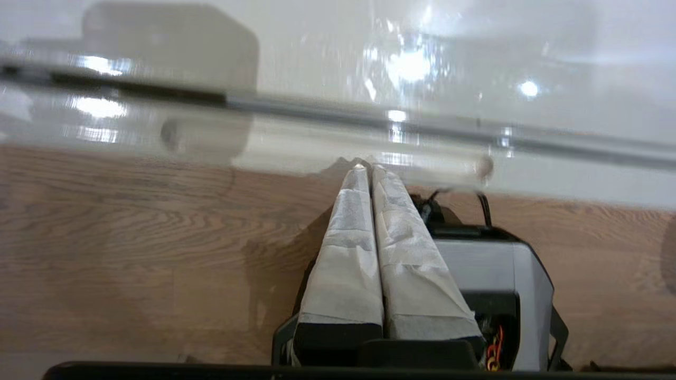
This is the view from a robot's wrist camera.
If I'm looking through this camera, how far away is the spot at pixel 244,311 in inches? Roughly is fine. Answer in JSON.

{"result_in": 32}

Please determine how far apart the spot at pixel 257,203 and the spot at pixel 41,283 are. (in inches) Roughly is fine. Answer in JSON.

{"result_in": 20}

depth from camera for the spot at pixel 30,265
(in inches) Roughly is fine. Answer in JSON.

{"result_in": 29}

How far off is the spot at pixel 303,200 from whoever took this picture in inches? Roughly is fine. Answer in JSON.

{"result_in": 30}

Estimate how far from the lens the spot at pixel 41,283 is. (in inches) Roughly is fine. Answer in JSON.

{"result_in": 29}

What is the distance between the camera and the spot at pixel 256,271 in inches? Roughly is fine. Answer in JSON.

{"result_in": 31}

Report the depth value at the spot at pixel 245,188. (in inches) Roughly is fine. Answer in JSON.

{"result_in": 29}

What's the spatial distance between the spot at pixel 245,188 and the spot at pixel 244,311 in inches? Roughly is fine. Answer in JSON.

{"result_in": 12}

